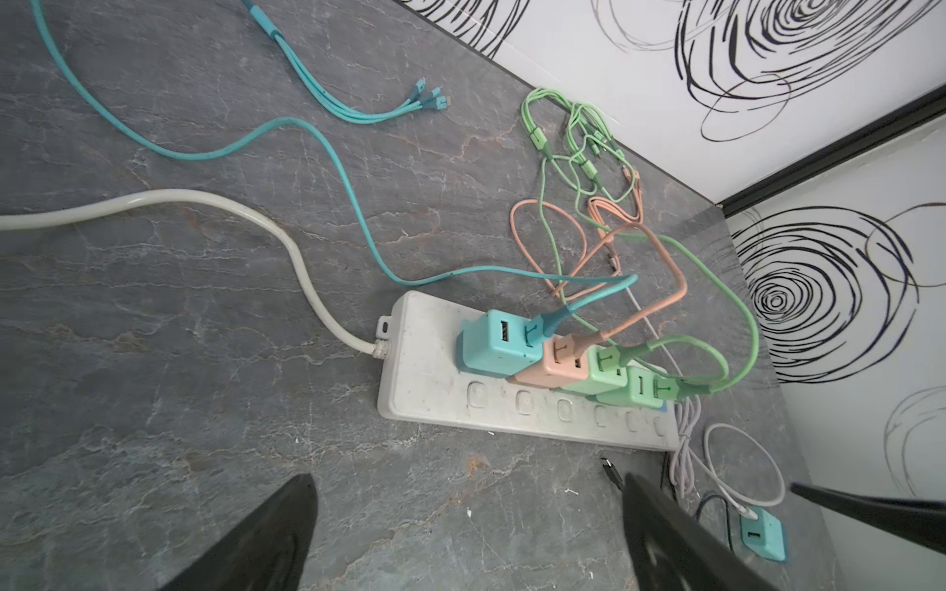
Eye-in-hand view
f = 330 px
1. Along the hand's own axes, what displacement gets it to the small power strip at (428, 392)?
2.6 cm to the left, 5.8 cm down and 10.1 cm forward
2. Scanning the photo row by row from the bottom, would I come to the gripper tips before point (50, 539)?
no
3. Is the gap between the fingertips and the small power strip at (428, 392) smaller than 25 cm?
yes
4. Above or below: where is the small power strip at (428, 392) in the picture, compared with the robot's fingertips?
above
